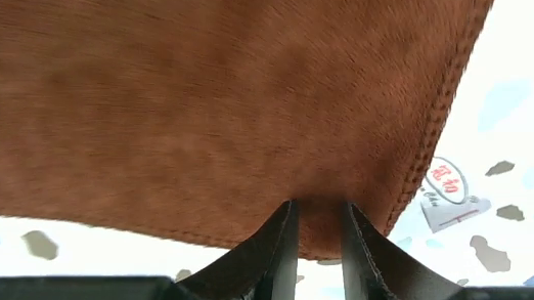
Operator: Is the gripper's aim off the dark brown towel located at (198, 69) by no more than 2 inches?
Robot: No.
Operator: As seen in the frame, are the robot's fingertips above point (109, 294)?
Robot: Yes.
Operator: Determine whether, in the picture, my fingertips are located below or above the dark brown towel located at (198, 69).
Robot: Below.
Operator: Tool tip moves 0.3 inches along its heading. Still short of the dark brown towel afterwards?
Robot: Yes.
